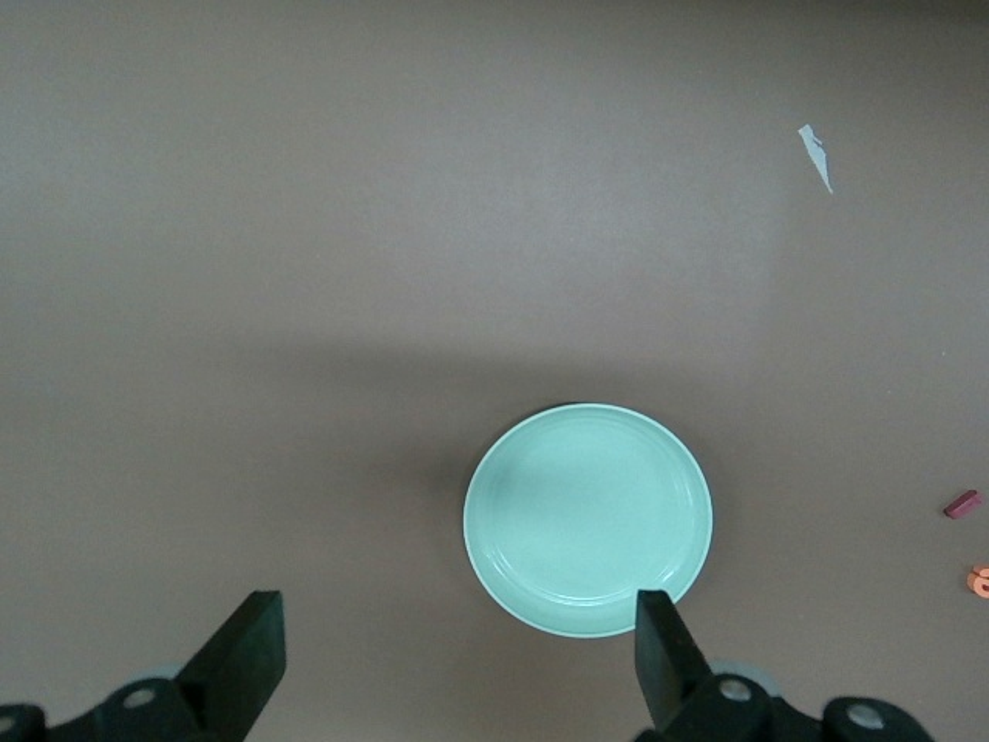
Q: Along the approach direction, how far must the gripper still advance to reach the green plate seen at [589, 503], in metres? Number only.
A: 0.324
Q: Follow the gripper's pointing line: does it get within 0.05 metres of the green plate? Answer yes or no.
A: no
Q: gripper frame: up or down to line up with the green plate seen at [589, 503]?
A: down
